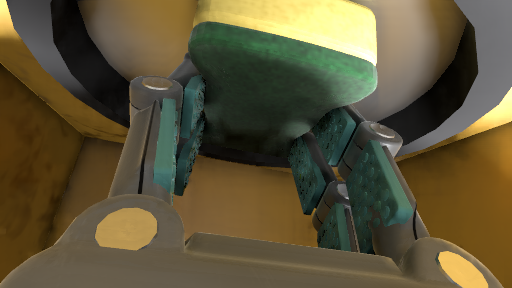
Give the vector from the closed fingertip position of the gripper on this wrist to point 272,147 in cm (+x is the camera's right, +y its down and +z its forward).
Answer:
(1.0, 1.0, 2.5)

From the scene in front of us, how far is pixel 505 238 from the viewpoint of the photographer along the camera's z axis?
0.177 m

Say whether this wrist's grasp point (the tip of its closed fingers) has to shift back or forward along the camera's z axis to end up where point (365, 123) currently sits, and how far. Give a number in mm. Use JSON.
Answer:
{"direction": "back", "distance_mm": 33}

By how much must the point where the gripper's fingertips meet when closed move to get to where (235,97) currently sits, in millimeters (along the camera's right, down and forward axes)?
(-8, -11, -25)

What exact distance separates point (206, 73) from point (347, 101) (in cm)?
5.2

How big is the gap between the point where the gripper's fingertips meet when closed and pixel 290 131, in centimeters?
1.7

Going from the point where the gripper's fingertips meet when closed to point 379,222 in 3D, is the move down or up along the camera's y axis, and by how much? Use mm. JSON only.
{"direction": "down", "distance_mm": 27}

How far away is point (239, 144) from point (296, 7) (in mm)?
87

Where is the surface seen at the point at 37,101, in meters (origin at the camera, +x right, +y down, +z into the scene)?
(-0.206, -0.040, 0.246)

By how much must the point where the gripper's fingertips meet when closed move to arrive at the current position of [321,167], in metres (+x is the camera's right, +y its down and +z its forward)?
(0.030, 0.019, -0.008)

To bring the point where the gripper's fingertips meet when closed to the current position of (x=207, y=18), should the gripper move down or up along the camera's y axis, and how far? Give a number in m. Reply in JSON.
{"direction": "up", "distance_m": 0.030}

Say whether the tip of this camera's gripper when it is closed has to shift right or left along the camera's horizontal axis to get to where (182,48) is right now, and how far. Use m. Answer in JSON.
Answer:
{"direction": "left", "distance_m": 0.036}

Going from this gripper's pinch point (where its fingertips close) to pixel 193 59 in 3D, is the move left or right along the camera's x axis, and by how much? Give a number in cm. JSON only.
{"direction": "left", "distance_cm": 2.0}

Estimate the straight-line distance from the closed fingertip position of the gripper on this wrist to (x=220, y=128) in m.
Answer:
0.021

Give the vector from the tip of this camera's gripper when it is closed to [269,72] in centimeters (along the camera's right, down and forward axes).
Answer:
(0.4, -1.6, -4.3)

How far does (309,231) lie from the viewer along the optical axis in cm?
37.0

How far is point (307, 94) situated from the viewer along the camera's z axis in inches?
3.76

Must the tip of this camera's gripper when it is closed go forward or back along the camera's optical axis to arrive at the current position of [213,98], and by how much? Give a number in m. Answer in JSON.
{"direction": "back", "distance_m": 0.019}

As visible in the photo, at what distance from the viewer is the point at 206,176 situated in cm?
36.3

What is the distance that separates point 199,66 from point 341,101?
5.3cm
